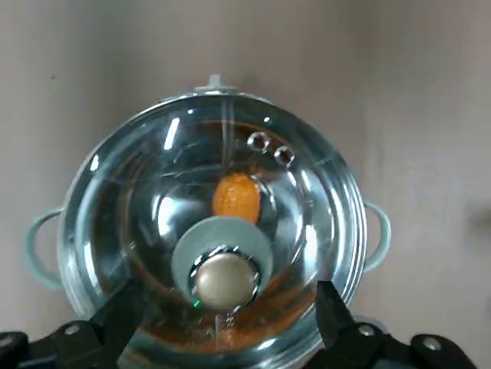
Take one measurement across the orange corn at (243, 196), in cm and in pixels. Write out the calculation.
Real size: about 4.5 cm
Edge pixels: (215, 190), (260, 201)
Size in the image = sqrt((260 - 215)^2 + (201 - 190)^2) = 46 px
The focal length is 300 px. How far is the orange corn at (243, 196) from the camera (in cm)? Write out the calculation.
Distance = focal length * real size / size in the image = 300 * 4.5 / 46 = 29.3 cm
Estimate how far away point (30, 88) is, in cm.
32.0
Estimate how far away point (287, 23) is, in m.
0.343
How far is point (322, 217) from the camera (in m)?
0.266
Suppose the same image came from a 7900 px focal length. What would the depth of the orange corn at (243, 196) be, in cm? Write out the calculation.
Distance = focal length * real size / size in the image = 7900 * 4.5 / 46 = 772.8 cm
